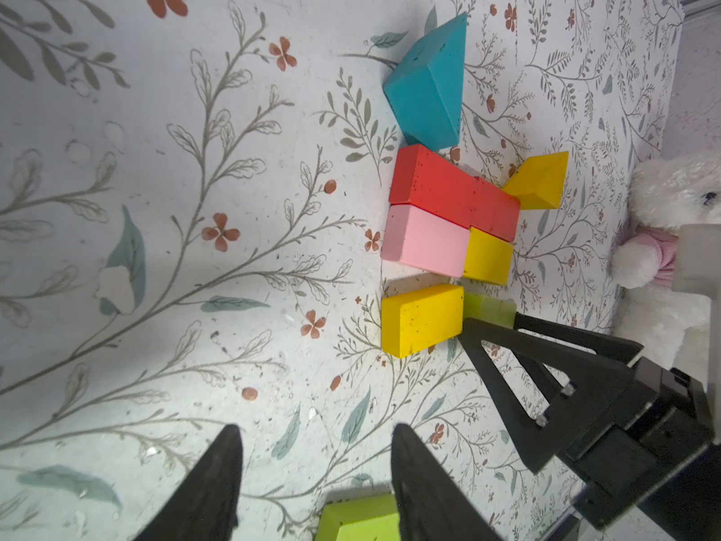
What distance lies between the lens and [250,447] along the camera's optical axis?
0.137 meters

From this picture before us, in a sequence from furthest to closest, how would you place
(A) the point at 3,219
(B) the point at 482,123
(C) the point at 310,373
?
(B) the point at 482,123, (C) the point at 310,373, (A) the point at 3,219

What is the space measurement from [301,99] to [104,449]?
15.2 cm

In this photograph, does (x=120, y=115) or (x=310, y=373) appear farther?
(x=310, y=373)

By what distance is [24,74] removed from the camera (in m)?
0.075

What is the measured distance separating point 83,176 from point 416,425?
0.223m

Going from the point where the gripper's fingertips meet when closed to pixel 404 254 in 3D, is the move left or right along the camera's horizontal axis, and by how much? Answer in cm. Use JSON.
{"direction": "right", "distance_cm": 3.5}

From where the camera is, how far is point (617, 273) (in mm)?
447

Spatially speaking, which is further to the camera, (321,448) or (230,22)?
(321,448)

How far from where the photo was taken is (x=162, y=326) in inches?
4.21

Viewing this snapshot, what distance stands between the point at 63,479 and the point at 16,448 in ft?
0.060

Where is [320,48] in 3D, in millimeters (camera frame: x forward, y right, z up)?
(136, -19, 95)

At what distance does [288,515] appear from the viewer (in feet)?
0.510

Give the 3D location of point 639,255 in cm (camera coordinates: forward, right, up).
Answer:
(43.3, 34.8, 1.8)

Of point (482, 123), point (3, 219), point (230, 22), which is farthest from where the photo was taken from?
point (482, 123)

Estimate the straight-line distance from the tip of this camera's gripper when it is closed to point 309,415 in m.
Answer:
0.067

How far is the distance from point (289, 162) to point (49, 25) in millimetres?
84

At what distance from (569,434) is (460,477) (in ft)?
0.430

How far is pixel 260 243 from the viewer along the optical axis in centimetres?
12.8

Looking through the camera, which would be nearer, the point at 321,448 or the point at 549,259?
the point at 321,448

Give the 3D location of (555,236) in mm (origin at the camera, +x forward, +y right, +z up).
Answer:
(328, 190, 32)

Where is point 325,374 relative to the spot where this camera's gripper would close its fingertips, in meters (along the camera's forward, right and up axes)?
(0.065, -0.007, -0.002)

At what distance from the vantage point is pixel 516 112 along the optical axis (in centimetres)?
25.1

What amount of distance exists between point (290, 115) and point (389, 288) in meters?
0.103

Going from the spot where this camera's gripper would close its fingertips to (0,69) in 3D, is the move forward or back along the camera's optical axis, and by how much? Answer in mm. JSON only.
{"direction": "back", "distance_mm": 23}

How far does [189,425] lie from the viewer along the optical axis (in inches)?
4.62

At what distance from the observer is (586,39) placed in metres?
0.317
